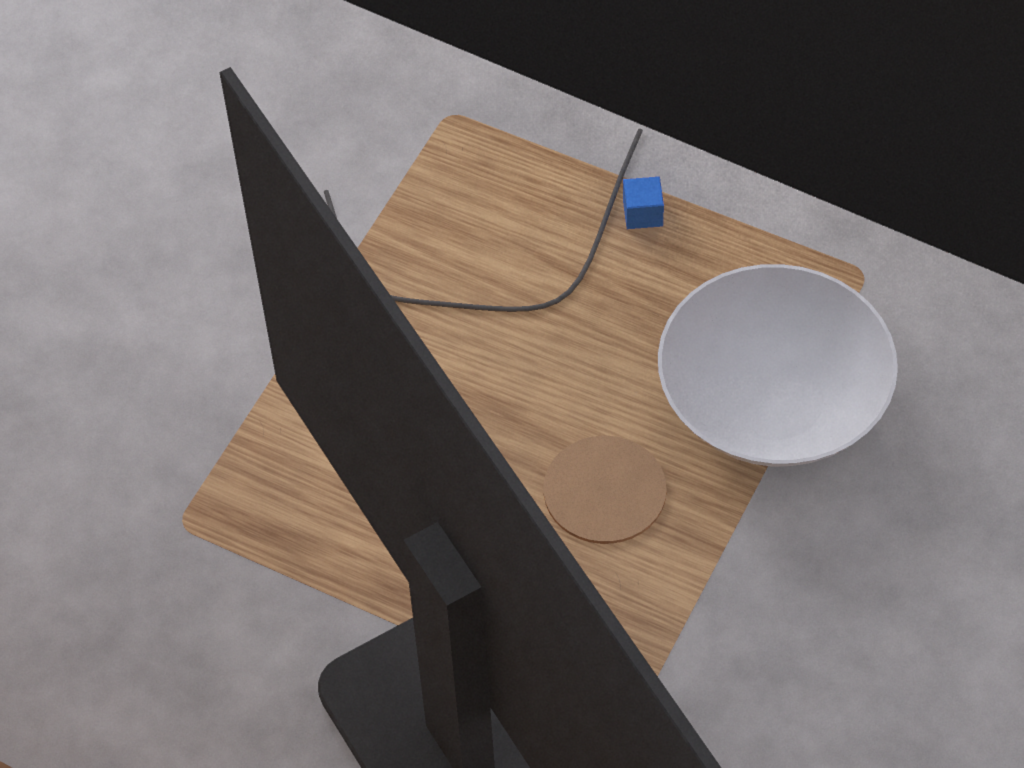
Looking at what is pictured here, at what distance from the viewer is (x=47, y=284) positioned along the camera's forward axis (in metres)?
2.12

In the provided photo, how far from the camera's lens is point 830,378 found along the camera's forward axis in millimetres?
2038

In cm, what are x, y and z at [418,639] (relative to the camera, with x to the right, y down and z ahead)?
(-6.3, 17.2, 175.9)

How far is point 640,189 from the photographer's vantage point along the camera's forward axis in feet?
6.93

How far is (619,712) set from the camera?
58.11 inches

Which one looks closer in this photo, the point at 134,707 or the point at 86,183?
the point at 134,707

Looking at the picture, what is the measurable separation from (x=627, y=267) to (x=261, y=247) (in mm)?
432

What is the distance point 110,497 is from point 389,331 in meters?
0.53

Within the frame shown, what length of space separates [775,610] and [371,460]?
1.171 feet

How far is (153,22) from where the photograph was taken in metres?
2.26

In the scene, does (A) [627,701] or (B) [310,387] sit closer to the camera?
(A) [627,701]

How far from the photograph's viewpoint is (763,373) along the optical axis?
2045 millimetres

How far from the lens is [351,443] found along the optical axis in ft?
5.89

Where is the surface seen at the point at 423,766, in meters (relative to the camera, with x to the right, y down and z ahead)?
(-0.063, 0.272, 1.863)

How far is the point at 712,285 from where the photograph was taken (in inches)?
80.01

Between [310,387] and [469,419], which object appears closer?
[469,419]

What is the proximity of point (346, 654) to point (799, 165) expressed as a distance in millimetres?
948
